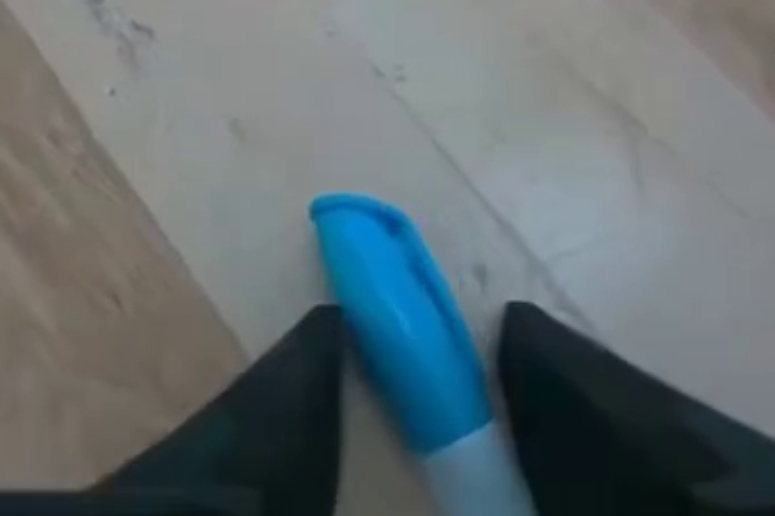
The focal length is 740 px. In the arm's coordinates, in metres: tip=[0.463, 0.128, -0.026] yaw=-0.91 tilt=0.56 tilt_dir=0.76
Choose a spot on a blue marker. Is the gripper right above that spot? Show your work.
Blue marker: at (405, 333)
Where the gripper would land: (423, 328)
Error right in the image ≈ -0.003 m
Error up in the image ≈ -0.002 m
Image right, in the arm's axes = (cos(yaw), sin(yaw)) = (cos(-0.91), sin(-0.91)) = (0.614, -0.790)
Image up, in the arm's axes = (-sin(yaw), cos(yaw)) = (0.790, 0.614)
Move = error right · image right + error up · image up = -0.003 · (0.614, -0.790) + (-0.002) · (0.790, 0.614) = (-0.003, 0.001) m
Goal = tip + move = (0.463, 0.128) + (-0.003, 0.001) = (0.460, 0.129) m
Distance to move = √((-0.003)² + 0.001²) = 0.003 m
Lined up (within 0.02 m)? 0.003 < 0.02, so yes
